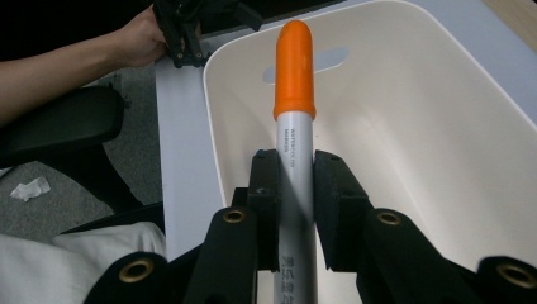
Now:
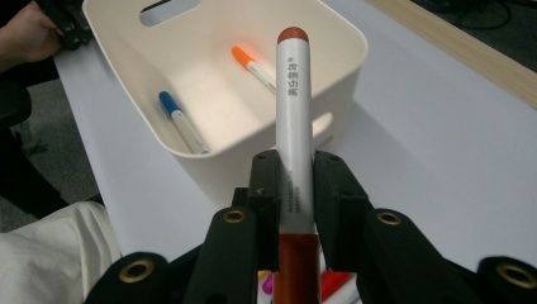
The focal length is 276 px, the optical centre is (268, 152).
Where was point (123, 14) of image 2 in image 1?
[246, 70]
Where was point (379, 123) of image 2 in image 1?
out of view
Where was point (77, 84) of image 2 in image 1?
[172, 104]
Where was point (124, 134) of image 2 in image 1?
[207, 191]
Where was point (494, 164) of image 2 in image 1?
out of view
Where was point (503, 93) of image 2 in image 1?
out of view
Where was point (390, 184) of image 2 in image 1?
out of view
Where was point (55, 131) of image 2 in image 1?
[140, 90]
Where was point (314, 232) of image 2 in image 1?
moved
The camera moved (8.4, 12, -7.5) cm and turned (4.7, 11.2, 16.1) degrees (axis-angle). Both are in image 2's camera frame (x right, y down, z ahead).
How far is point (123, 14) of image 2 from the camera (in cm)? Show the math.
Same point in image 1: (246, 70)
Lens distortion: small
Without the rotation = (246, 70) rotated by (-4.7, -11.2, -16.1) degrees = (172, 108)
Parallax in y = 108 - 14 = 94 px
Pixels from centre = 108 - 152 = -44 px
Depth = (focal length × move down - pixels from centre × move ahead) / parallax = (276 × 12 - (-44) × (-7.5)) / 94 = (3312 - 330) / 94 = 2982 / 94 = 31.7 cm
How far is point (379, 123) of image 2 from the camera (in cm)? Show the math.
Same point in image 1: out of view, so can't triangulate
Estimated depth ≈ 35.1 cm
